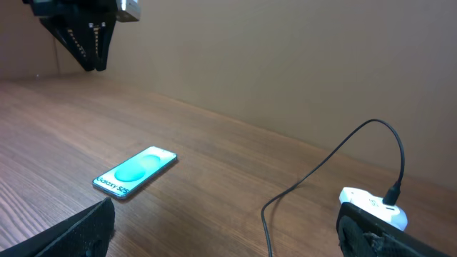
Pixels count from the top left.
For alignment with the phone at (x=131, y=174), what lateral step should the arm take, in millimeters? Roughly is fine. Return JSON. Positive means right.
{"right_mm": -161}

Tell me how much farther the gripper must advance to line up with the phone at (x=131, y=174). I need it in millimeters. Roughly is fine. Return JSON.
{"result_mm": 246}

